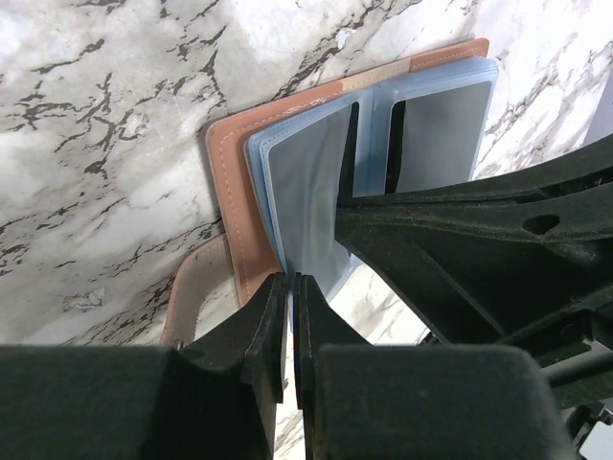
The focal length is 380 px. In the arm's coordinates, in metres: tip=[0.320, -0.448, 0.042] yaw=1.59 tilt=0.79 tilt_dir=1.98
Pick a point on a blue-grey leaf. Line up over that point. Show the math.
Blue-grey leaf: at (302, 182)
Spot straight below the gripper: (272, 266)
Gap right in the picture ~ 0.014 m
Gap up in the picture ~ 0.036 m
Picture right, in the arm's axes = (cos(yaw), sin(yaw)) = (cos(1.59), sin(1.59)) = (-0.019, 1.000)
Picture up, in the arm's axes = (-sin(yaw), cos(yaw)) = (-1.000, -0.019)
Move = gap right * picture right + gap up * picture up = 0.014 * (-0.019, 1.000) + 0.036 * (-1.000, -0.019) = (-0.036, 0.013) m
Goal = tip + move = (0.320, -0.448) + (-0.036, 0.013) = (0.284, -0.435) m
Distance to move = sqrt((-0.036)**2 + 0.013**2) = 0.038 m
Lined up already (within 0.02 m)? 0.038 >= 0.02, so no
